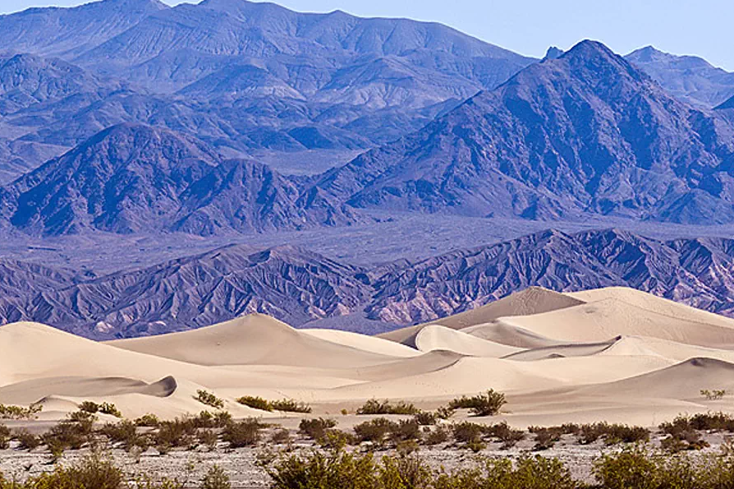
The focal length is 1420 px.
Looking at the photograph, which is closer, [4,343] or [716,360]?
[716,360]

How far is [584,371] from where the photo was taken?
66322 mm

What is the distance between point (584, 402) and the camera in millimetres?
43967

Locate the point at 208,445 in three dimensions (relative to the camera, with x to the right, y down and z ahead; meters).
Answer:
(-3.36, 4.29, 30.23)

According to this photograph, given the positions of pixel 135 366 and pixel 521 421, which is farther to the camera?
pixel 135 366

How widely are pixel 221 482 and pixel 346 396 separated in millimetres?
35802

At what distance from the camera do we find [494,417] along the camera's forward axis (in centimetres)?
3960

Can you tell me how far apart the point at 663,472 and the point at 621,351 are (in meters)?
61.1

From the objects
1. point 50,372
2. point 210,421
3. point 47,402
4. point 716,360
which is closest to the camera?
point 210,421

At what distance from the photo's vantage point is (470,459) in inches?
1032

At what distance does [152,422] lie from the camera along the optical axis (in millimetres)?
35909

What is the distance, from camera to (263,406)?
4712 cm

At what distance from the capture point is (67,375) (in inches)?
2422

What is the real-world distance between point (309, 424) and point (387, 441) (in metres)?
3.33

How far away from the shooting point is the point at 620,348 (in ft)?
259

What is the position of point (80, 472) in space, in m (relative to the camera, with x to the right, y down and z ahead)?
(-4.09, 3.26, 20.34)

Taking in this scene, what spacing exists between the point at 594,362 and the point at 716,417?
1350 inches

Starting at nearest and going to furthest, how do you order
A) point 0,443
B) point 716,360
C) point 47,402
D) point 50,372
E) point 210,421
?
point 0,443, point 210,421, point 47,402, point 716,360, point 50,372

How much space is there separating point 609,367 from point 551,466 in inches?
1960

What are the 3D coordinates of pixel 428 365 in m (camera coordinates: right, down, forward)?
(3.06, 6.04, 70.63)

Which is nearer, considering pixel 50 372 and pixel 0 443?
pixel 0 443

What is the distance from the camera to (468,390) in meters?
57.9

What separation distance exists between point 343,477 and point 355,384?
47656mm
